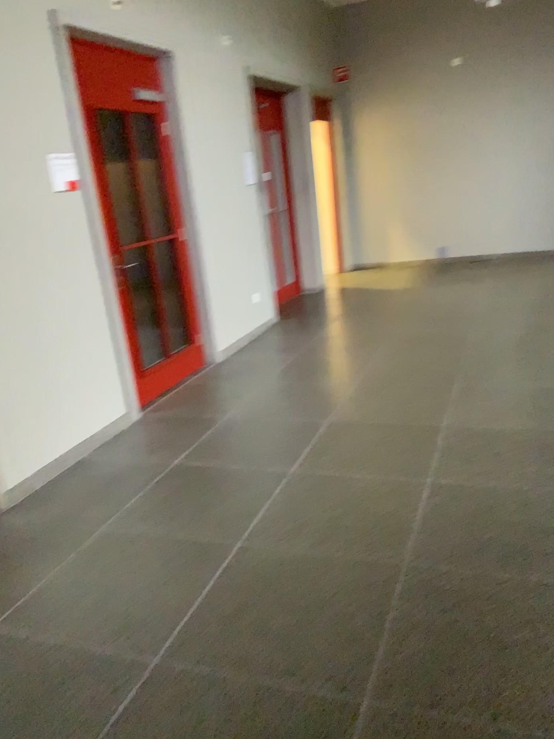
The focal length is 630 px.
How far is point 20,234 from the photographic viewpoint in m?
3.36

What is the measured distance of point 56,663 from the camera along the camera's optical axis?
2.08m

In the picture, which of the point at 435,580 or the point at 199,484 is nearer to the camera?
the point at 435,580

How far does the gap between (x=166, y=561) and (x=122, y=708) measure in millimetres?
741

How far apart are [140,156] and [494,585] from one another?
146 inches

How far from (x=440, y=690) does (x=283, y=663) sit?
1.57ft

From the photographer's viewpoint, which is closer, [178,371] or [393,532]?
[393,532]

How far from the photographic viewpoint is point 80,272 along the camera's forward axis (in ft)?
12.6

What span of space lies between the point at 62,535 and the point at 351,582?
1362mm

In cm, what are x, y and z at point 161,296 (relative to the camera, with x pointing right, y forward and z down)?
(-89, 486, -56)

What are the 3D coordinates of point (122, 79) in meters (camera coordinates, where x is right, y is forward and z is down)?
(-1.07, 4.36, -2.01)

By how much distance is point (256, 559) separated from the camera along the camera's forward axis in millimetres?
2539

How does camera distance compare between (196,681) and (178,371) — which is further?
(178,371)

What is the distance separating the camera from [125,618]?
2.26m

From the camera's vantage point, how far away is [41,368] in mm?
3504

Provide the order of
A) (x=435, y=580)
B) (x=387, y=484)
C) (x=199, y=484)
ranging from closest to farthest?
(x=435, y=580)
(x=387, y=484)
(x=199, y=484)

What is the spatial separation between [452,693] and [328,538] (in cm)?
91

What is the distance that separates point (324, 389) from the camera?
4.47 metres

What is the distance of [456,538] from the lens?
253 centimetres

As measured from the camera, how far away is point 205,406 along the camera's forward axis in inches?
173

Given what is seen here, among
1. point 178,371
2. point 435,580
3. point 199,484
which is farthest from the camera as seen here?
point 178,371

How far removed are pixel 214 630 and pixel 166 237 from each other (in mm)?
3445

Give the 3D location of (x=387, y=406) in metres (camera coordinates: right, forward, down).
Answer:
(0.70, 4.01, 0.24)
